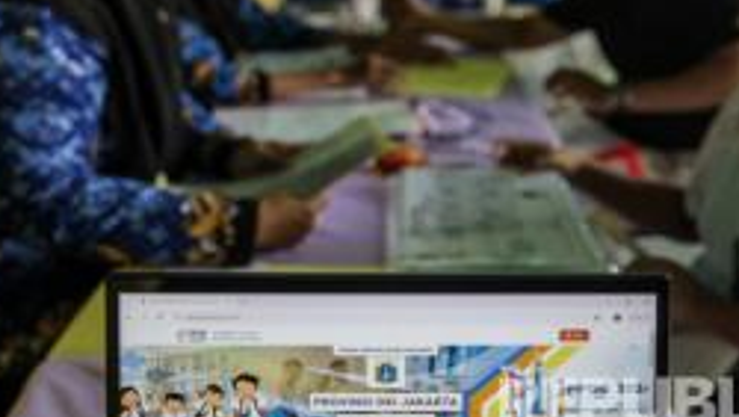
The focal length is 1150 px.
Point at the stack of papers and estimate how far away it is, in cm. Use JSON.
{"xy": [489, 223], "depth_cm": 173.0}
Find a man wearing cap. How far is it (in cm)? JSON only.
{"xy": [622, 7], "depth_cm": 299.9}
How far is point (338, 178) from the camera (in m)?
1.97
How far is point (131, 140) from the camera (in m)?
1.90
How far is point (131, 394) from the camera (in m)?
1.06
